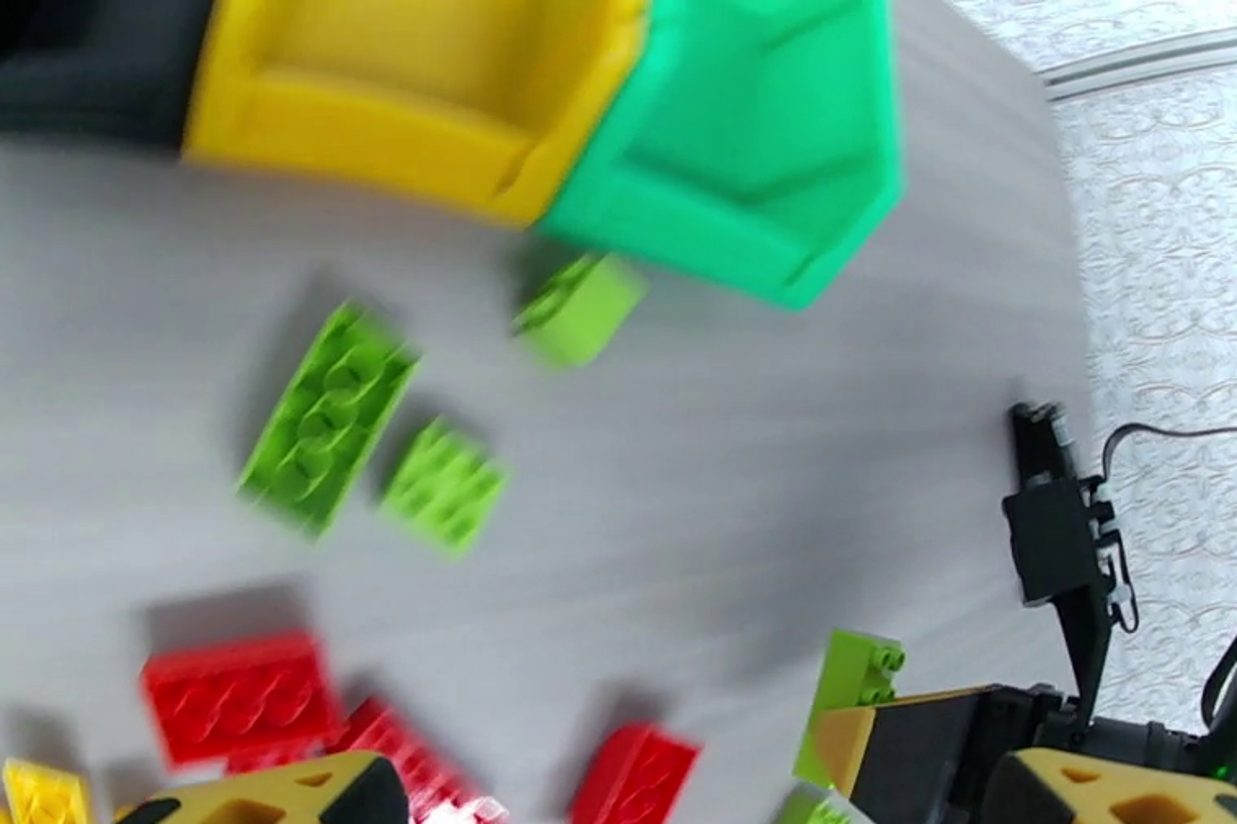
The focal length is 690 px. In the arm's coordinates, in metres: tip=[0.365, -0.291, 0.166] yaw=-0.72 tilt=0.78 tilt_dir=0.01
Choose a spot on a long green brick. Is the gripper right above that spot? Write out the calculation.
Long green brick: pixel (336, 405)
Where the gripper would land: (403, 630)
Gap right in the image ≈ -0.027 m
Gap up in the image ≈ 0.071 m
Image right, in the arm's axes = (cos(yaw), sin(yaw)) = (cos(-0.72), sin(-0.72)) = (0.752, -0.659)
Image up, in the arm's axes = (-sin(yaw), cos(yaw)) = (0.659, 0.752)
Move = gap right × image right + gap up × image up = -0.027 × (0.752, -0.659) + 0.071 × (0.659, 0.752) = (0.026, 0.071) m
Target = tip + move = (0.365, -0.291) + (0.026, 0.071) = (0.391, -0.220) m
Distance to move = √(0.026² + 0.071²) = 0.076 m
Lined up (within 0.02 m)? 0.076 ≥ 0.02, so no
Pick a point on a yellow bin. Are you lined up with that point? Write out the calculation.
Yellow bin: pixel (505, 108)
Where the gripper would land: (403, 630)
Gap right in the image ≈ 0.024 m
Gap up in the image ≈ 0.190 m
Image right, in the arm's axes = (cos(yaw), sin(yaw)) = (cos(-0.72), sin(-0.72)) = (0.752, -0.659)
Image up, in the arm's axes = (-sin(yaw), cos(yaw)) = (0.659, 0.752)
Move = gap right × image right + gap up × image up = 0.024 × (0.752, -0.659) + 0.190 × (0.659, 0.752) = (0.143, 0.127) m
Target = tip + move = (0.365, -0.291) + (0.143, 0.127) = (0.508, -0.164) m
Distance to move = √(0.143² + 0.127²) = 0.191 m
Lined up (within 0.02 m)? 0.191 ≥ 0.02, so no
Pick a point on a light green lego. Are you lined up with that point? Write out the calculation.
Light green lego: pixel (586, 301)
Where the gripper would land: (403, 630)
Gap right in the image ≈ 0.050 m
Gap up in the image ≈ 0.109 m
Image right, in the arm's axes = (cos(yaw), sin(yaw)) = (cos(-0.72), sin(-0.72)) = (0.752, -0.659)
Image up, in the arm's axes = (-sin(yaw), cos(yaw)) = (0.659, 0.752)
Move = gap right × image right + gap up × image up = 0.050 × (0.752, -0.659) + 0.109 × (0.659, 0.752) = (0.109, 0.049) m
Target = tip + move = (0.365, -0.291) + (0.109, 0.049) = (0.474, -0.242) m
Distance to move = √(0.109² + 0.049²) = 0.120 m
Lined up (within 0.02 m)? 0.120 ≥ 0.02, so no
